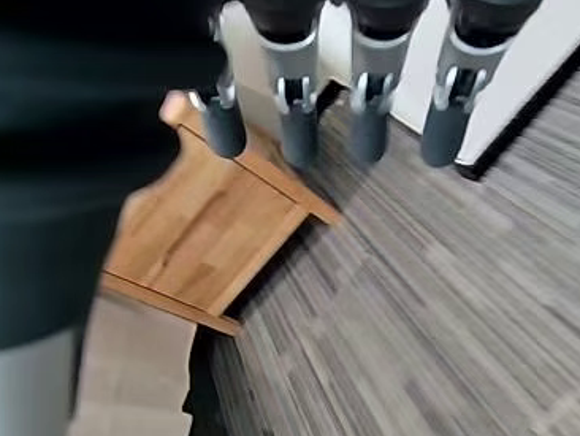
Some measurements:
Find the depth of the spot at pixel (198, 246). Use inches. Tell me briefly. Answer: That's 38.0 in.
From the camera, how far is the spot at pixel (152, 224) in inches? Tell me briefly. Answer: That's 36.1 in.
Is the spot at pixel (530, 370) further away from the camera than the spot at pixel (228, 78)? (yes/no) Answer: yes
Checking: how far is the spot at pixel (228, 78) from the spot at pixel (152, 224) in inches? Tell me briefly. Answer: Looks like 32.0 in.
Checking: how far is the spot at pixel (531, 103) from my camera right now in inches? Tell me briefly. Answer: 32.8 in, roughly.
